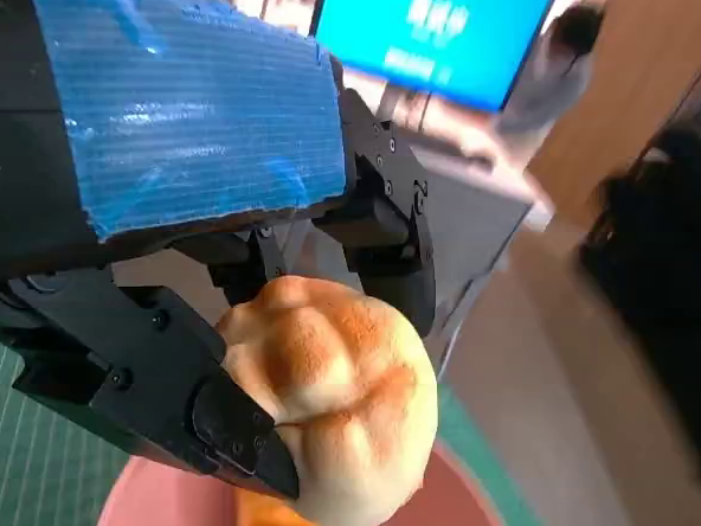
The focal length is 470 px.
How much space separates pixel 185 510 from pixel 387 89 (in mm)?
1144

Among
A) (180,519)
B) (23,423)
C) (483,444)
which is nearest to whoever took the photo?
(180,519)

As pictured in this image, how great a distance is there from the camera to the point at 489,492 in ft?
1.261

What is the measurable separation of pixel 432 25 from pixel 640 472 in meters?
1.611

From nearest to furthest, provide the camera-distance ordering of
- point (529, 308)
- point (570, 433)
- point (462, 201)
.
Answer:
point (462, 201), point (570, 433), point (529, 308)

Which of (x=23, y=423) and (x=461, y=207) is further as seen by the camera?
(x=461, y=207)

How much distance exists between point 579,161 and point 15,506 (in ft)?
11.441

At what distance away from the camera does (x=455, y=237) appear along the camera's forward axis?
98.1cm

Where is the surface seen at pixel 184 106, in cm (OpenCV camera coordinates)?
(-2.2, -2.1, 6.2)

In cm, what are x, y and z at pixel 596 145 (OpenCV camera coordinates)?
(163.1, -78.2, 307.8)

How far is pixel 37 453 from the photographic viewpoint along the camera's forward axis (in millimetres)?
288

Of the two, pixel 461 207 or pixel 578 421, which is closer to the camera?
pixel 461 207

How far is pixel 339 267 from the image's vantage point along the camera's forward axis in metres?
1.057

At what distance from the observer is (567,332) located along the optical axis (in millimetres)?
2351

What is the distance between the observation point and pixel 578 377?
200.9 cm

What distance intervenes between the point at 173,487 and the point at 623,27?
3612 mm

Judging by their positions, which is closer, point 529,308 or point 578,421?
point 578,421

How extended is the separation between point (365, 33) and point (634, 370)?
2.059 m

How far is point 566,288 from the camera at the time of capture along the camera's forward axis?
2782 millimetres

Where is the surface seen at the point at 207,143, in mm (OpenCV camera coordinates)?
(-20, -17, 65)

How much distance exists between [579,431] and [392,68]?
1.426 metres

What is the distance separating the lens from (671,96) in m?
2.764

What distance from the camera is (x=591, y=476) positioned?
148.7 centimetres
